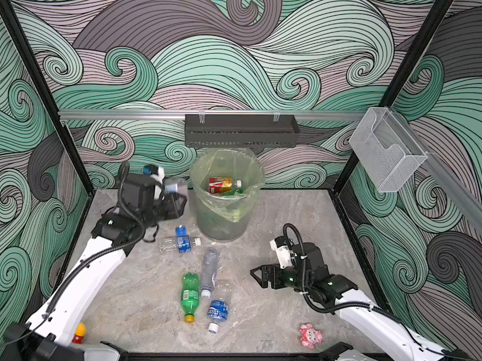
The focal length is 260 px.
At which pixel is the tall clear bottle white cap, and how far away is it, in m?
(212, 259), 0.983 m
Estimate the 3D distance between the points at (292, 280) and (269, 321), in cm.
23.3
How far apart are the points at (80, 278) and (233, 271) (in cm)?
62.8
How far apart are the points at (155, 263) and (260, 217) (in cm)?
48.9
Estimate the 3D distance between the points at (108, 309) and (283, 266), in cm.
59.9
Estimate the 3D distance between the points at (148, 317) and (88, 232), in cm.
45.6
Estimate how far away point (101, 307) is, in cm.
88.1
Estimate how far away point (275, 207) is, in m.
1.169
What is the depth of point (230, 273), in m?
0.971
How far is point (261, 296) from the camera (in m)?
0.906
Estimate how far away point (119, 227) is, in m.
0.503
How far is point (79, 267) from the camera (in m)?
0.452
